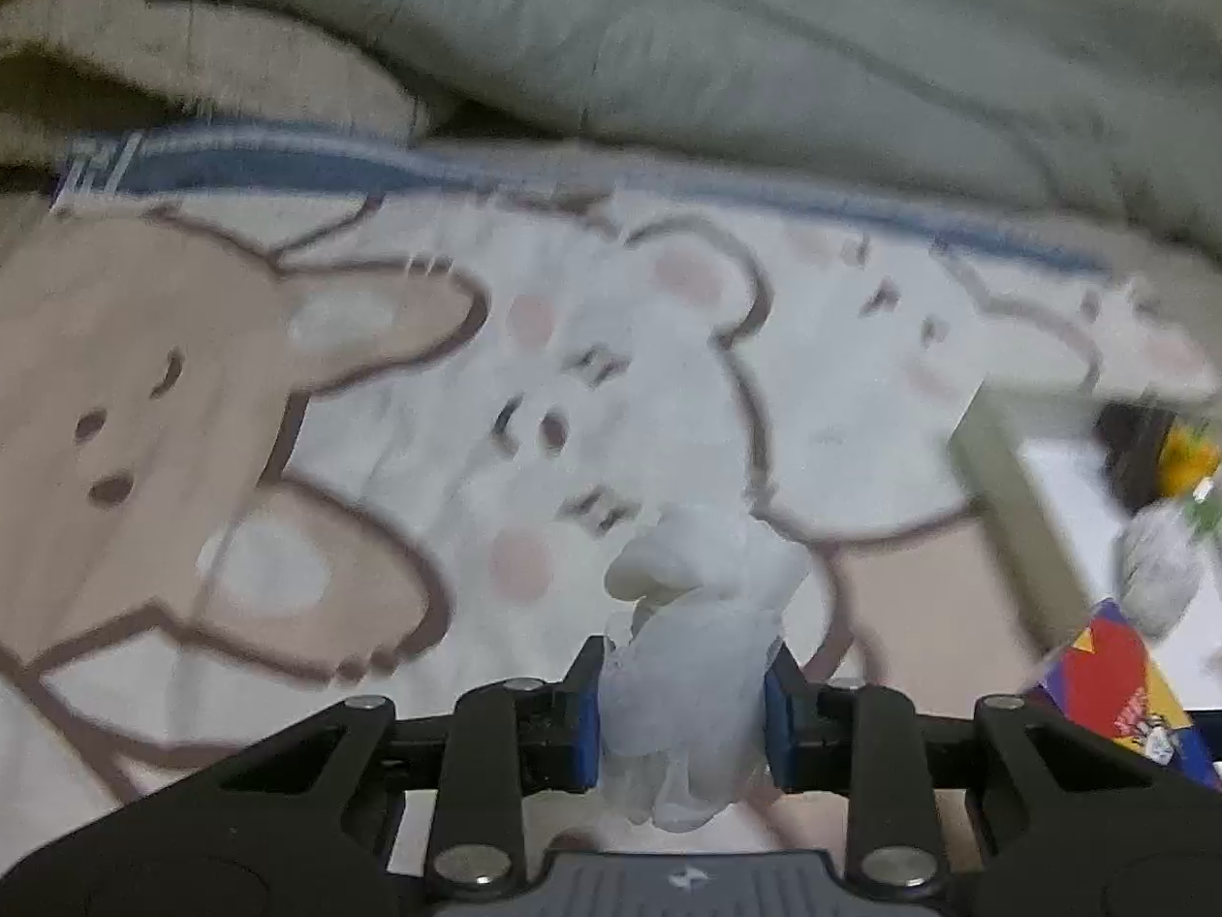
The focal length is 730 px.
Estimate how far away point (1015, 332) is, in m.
0.524
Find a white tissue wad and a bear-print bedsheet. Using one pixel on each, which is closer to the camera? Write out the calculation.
White tissue wad: pixel (711, 581), depth: about 13.7 cm
Bear-print bedsheet: pixel (242, 462), depth: about 30.0 cm
Depths: 13.7 < 30.0
Closer to the camera: white tissue wad
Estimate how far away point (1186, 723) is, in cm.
17.5
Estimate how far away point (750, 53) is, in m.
0.608
